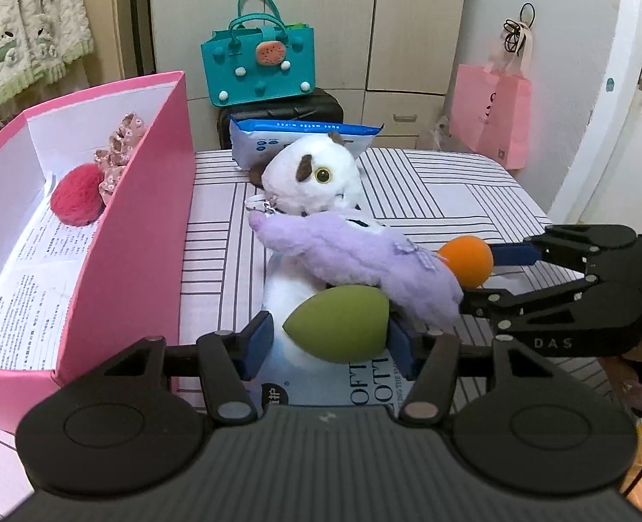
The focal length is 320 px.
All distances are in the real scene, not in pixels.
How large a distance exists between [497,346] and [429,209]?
0.755 ft

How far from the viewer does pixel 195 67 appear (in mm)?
816

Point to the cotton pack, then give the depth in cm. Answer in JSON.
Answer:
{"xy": [322, 390], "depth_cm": 15.3}

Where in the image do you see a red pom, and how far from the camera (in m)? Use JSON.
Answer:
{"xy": [76, 200], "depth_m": 0.225}

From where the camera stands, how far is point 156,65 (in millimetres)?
772

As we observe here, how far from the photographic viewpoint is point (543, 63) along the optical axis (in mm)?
576

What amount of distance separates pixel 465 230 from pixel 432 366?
234mm

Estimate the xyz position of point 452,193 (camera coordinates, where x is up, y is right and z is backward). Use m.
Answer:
(0.073, 0.145, -0.325)

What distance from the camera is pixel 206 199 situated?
0.29 meters

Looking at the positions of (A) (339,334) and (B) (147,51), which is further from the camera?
(B) (147,51)

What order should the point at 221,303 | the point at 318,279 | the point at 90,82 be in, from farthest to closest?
the point at 90,82 > the point at 221,303 > the point at 318,279

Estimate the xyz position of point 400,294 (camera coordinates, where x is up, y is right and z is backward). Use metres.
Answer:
(-0.017, 0.039, -0.152)

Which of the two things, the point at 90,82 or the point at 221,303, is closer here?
the point at 221,303

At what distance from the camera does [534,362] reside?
73mm

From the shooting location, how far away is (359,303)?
14.8 centimetres

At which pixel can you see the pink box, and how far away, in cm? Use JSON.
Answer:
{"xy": [151, 236], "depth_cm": 15.5}

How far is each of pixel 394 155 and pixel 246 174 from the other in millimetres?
181

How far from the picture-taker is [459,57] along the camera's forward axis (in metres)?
0.95

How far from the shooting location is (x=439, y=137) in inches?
43.48

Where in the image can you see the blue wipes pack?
[296,136]

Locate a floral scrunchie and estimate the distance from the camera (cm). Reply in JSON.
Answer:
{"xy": [121, 149], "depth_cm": 24.5}

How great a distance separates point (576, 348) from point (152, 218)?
0.23 meters
